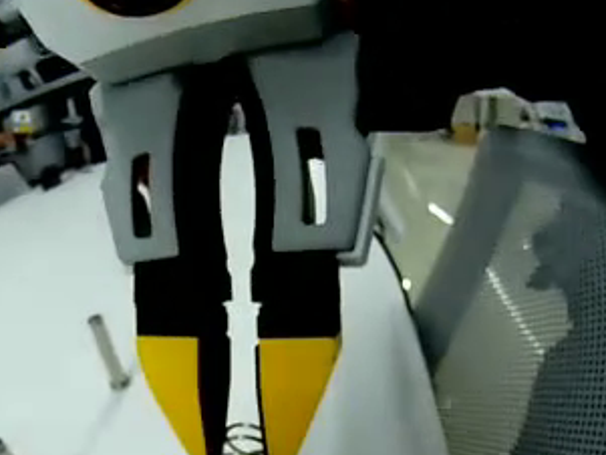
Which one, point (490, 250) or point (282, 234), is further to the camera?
point (490, 250)

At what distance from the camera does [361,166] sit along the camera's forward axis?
110mm

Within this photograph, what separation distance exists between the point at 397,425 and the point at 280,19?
0.214m

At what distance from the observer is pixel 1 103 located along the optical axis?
6.588 ft

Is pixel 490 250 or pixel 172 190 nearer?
pixel 172 190

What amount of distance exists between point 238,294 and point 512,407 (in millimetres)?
258

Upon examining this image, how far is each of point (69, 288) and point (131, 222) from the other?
1.335ft

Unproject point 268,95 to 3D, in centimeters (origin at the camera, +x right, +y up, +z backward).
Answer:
(-0.8, 3.7, -11.6)

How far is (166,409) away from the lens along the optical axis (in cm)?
11.1

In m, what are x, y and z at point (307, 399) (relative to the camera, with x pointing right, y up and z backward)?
(0.002, -0.044, -0.105)

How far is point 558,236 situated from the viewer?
23.0 cm

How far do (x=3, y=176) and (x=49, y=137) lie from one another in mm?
829

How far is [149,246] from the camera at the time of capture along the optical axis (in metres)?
0.117

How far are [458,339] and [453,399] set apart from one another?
0.150 ft

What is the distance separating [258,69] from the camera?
0.117 metres

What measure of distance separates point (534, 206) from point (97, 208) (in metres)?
0.817

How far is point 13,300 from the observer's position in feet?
1.448

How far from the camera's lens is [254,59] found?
0.117 meters

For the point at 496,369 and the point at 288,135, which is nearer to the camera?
the point at 288,135

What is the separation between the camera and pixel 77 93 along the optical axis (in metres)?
2.455

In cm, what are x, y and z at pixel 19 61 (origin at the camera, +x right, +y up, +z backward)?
(-176.7, 126.1, -228.2)
